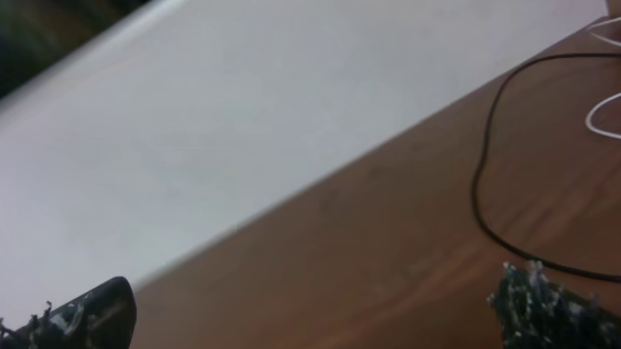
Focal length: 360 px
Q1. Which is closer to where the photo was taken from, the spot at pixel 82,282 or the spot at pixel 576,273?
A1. Pretty sure it's the spot at pixel 576,273.

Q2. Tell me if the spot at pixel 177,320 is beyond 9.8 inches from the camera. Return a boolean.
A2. true

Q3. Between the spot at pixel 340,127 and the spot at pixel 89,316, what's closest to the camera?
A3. The spot at pixel 89,316, I think.

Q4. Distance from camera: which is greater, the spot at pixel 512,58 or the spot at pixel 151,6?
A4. the spot at pixel 512,58

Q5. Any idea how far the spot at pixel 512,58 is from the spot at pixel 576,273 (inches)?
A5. Just about 17.6 inches.

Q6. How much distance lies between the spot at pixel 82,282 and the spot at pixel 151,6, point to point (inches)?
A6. Looks like 19.8 inches.

